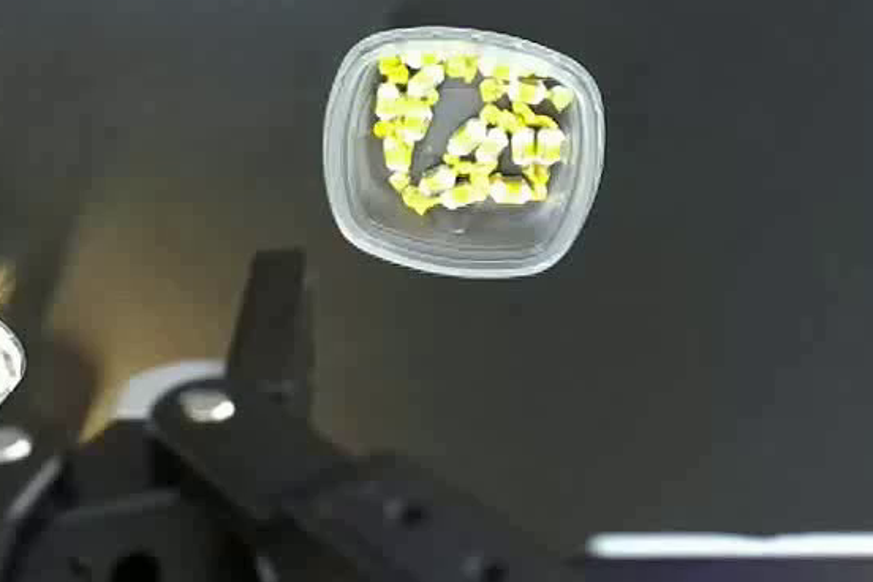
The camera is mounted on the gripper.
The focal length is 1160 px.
**the lunchbox at 461,233, width
Use cm. Just the number.**
17.8

**If I'm looking through this camera, how far away is the lunchbox at 461,233? Use cm. Just the number.**
80.4

